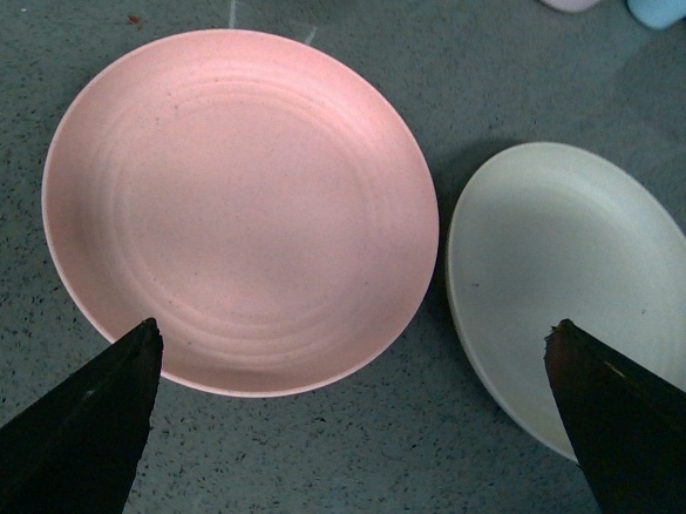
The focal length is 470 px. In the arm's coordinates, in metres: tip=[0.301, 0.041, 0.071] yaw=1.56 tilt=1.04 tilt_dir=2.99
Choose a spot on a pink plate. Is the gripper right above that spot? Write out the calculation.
Pink plate: pixel (238, 196)
Where the gripper would land: (246, 426)
Gap right in the picture ≈ -0.016 m
Gap up in the picture ≈ 0.129 m
Picture right, in the arm's axes = (cos(yaw), sin(yaw)) = (cos(1.56), sin(1.56)) = (0.011, 1.000)
Picture up, in the arm's axes = (-sin(yaw), cos(yaw)) = (-1.000, 0.011)
Move = gap right * picture right + gap up * picture up = -0.016 * (0.011, 1.000) + 0.129 * (-1.000, 0.011) = (-0.129, -0.015) m
Goal = tip + move = (0.301, 0.041) + (-0.129, -0.015) = (0.172, 0.026) m
Length of the move = sqrt((-0.129)^2 + (-0.015)^2) = 0.130 m
Lined up (within 0.02 m)? 0.130 >= 0.02, so no
